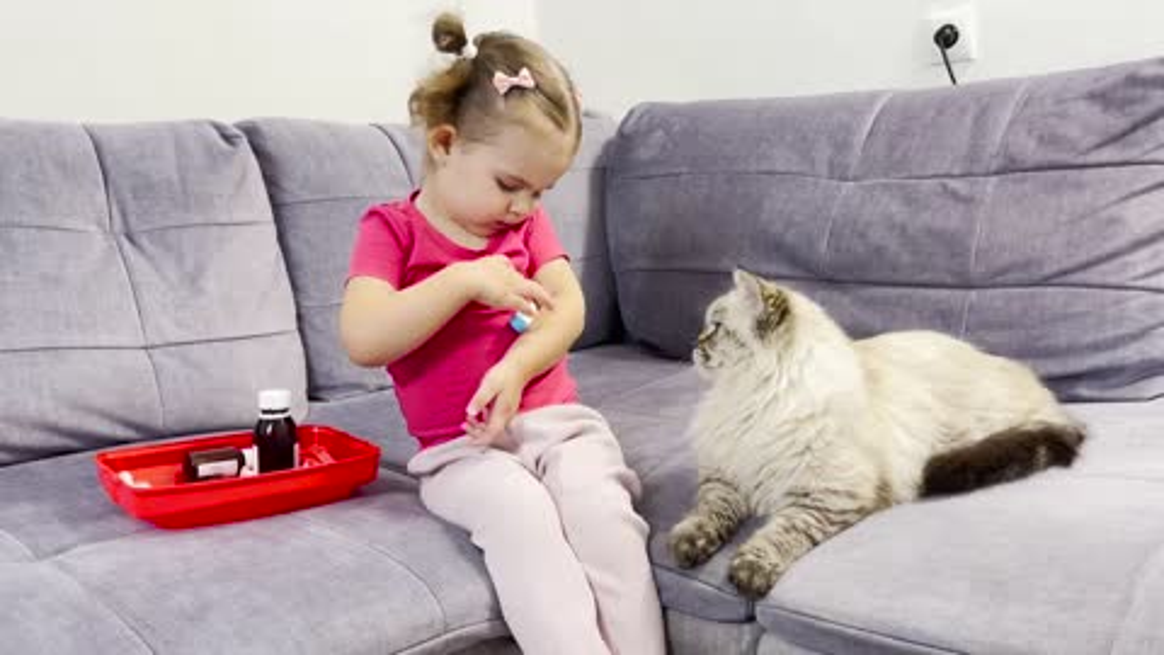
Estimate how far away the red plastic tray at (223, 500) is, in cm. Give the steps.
Edge pixels: (105, 491), (380, 451)
Actual size ≈ 36.1 cm
Size in the image = √((380 − 105)² + (491 − 451)²) = 278 px
Focal length ≈ 1080 px
Distance from the camera = focal length × actual size ÷ size in the image = 1080 × 36.1 ÷ 278 = 140.2 cm
